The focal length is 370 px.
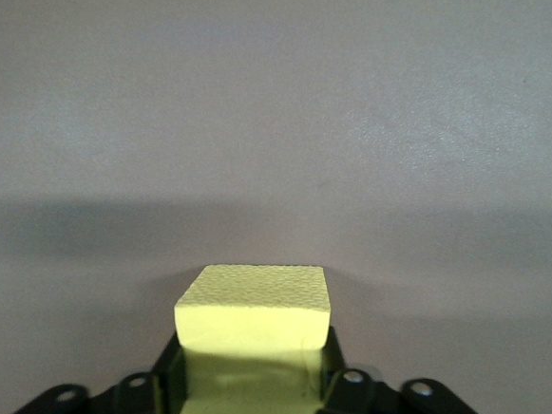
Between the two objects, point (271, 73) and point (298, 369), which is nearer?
point (298, 369)

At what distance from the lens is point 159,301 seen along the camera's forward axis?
195mm

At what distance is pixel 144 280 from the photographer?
0.19 metres

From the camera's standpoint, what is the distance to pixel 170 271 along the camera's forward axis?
7.63 inches

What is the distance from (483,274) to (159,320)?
0.17 m

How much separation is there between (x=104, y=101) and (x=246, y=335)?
13.9 centimetres

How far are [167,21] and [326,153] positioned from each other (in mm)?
104

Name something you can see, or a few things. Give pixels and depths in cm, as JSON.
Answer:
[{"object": "yellow block", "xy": [256, 336], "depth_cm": 13.0}]

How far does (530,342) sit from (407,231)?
0.09 metres

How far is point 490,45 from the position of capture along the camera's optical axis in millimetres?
182

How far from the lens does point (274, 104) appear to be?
18.6cm

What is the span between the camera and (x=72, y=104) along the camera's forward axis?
0.19m

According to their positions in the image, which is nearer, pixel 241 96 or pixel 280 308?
pixel 280 308

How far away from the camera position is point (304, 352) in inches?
5.10

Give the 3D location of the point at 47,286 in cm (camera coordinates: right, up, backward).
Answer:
(-12.2, -4.3, -19.6)

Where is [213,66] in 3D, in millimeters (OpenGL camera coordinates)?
(-32, 71, -186)

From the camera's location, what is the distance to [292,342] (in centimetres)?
12.9

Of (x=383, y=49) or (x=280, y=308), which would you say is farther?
(x=383, y=49)
